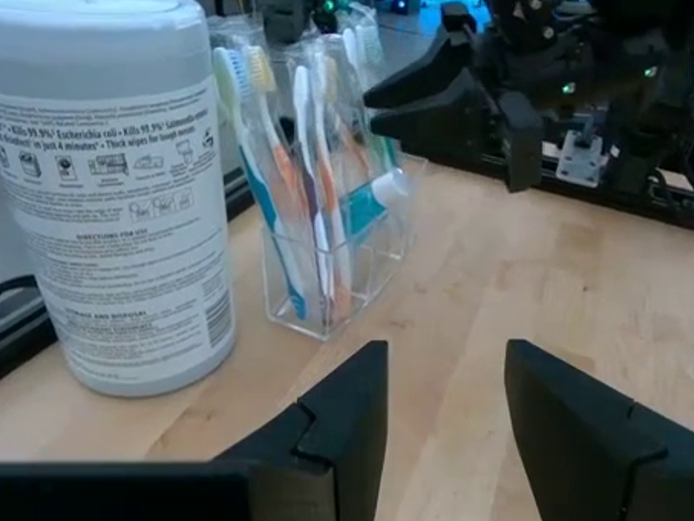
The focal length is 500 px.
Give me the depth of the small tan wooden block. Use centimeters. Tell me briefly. I don't see a small tan wooden block.
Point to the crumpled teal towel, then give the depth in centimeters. This image doesn't seem to have a crumpled teal towel in it.
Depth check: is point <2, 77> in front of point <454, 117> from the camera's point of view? Yes
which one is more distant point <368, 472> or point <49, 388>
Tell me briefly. Point <49, 388> sits farther back.
